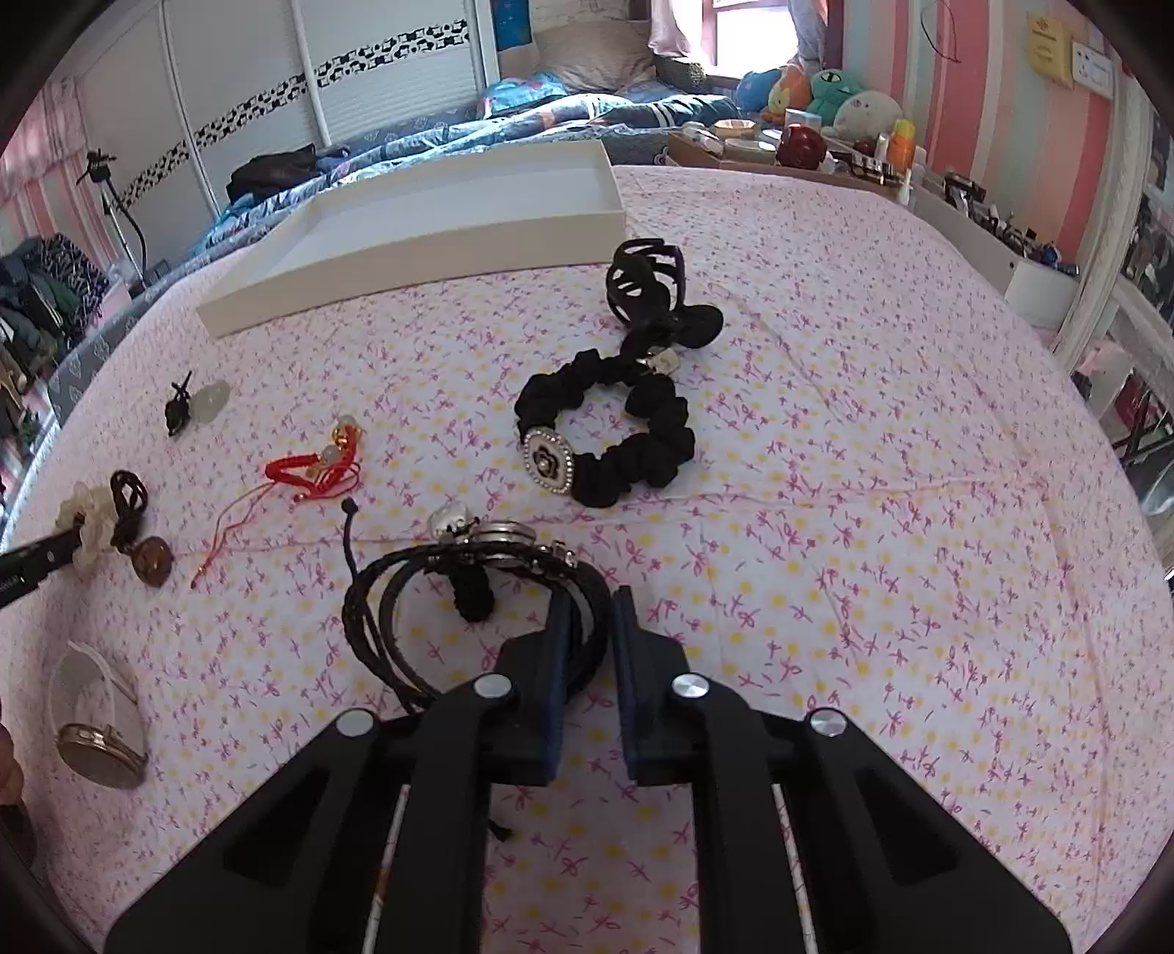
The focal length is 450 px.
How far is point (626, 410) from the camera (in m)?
0.167
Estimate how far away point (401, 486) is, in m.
0.161
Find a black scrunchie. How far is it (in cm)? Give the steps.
Pixel: (650, 459)
Edge pixels: (526, 453), (682, 398)
Span in the image = sqrt((682 - 526)^2 + (453 - 398)^2) = 165 px
Real span: about 5.7 cm
Depth = focal length * real span / span in the image = 450 * 5.7 / 165 = 15.5 cm
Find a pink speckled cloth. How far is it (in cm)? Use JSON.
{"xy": [902, 531], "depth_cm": 13.5}
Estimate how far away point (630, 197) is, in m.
0.327
